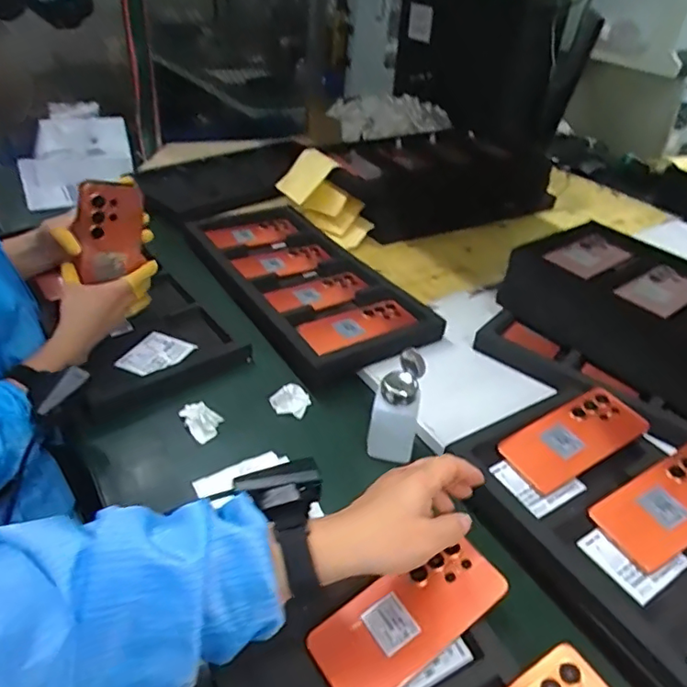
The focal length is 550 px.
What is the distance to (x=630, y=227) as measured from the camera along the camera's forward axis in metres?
1.142

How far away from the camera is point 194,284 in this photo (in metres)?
0.758

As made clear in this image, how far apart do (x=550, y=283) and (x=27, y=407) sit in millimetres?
643

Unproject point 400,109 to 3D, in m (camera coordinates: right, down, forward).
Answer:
(0.118, -0.480, 1.139)

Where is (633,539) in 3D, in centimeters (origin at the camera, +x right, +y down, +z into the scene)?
(27.8, 18.8, 53.3)

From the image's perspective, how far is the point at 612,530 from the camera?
1.773 feet

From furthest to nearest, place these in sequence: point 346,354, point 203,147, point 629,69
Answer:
point 629,69
point 203,147
point 346,354

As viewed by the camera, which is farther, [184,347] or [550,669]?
[184,347]

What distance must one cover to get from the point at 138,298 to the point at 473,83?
36.69 inches

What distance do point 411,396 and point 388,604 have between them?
8.09 inches

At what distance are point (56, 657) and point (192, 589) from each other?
7.9 cm

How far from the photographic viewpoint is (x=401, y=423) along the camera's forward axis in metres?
0.622

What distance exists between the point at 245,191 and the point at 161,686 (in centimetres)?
80.0

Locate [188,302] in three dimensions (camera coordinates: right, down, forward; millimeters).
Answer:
(-207, -55, 743)

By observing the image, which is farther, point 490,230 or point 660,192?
point 660,192

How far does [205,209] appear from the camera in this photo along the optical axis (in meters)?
0.941

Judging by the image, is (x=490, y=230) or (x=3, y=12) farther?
(x=490, y=230)

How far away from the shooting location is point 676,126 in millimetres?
1372

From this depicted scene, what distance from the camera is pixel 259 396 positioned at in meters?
0.685

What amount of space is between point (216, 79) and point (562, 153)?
3.008ft

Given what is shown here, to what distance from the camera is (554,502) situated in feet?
1.864

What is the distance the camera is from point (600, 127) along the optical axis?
1.441 meters

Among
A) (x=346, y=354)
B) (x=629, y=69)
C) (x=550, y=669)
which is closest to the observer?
(x=550, y=669)
